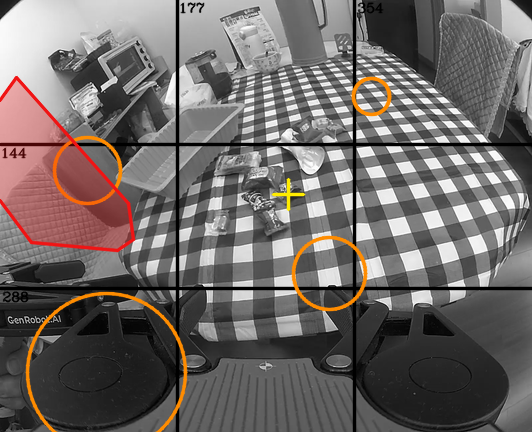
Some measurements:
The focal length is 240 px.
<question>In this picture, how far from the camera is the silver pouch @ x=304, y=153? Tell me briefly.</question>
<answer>The scene depth at the silver pouch @ x=304, y=153 is 0.410 m.</answer>
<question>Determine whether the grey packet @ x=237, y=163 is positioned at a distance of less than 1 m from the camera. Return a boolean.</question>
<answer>True</answer>
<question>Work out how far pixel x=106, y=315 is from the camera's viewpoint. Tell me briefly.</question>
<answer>The camera sees pixel x=106, y=315 at a depth of 0.072 m.</answer>
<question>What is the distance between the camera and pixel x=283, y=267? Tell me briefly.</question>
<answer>By my estimate, pixel x=283, y=267 is 0.321 m from the camera.</answer>
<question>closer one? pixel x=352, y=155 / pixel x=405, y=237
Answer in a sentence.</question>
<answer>Comparing pixel x=352, y=155 with pixel x=405, y=237, the nearer to the camera is pixel x=405, y=237.</answer>
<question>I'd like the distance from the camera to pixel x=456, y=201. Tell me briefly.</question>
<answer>The distance from the camera to pixel x=456, y=201 is 0.294 m.</answer>
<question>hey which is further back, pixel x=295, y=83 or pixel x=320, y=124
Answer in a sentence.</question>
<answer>Checking pixel x=295, y=83 against pixel x=320, y=124, the farther from the camera turns out to be pixel x=295, y=83.</answer>
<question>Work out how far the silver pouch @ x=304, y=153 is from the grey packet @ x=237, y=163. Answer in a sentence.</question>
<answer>Taking depth into account, the silver pouch @ x=304, y=153 and the grey packet @ x=237, y=163 are 0.123 m apart.</answer>
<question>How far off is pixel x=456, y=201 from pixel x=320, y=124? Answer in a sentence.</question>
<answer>The direct distance between pixel x=320, y=124 and pixel x=456, y=201 works out to 0.298 m.</answer>
